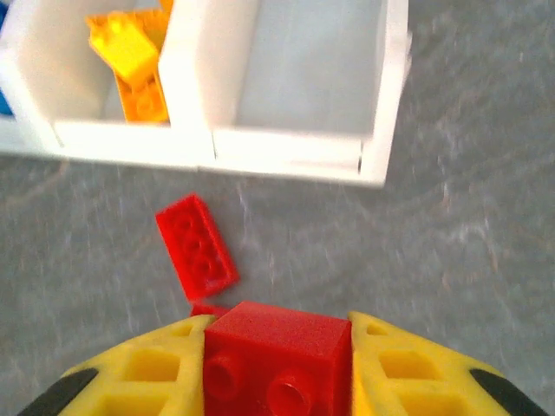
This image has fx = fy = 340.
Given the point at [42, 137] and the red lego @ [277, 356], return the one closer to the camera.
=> the red lego @ [277, 356]
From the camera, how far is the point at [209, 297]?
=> 23.0 cm
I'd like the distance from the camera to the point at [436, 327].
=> 20.0 cm
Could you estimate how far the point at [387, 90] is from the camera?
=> 16.7 cm
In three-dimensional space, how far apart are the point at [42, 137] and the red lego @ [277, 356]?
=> 24.8 cm
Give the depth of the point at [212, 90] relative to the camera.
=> 20.9 cm
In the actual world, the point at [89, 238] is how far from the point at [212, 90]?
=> 15.1 cm
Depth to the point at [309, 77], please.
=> 25.6 cm
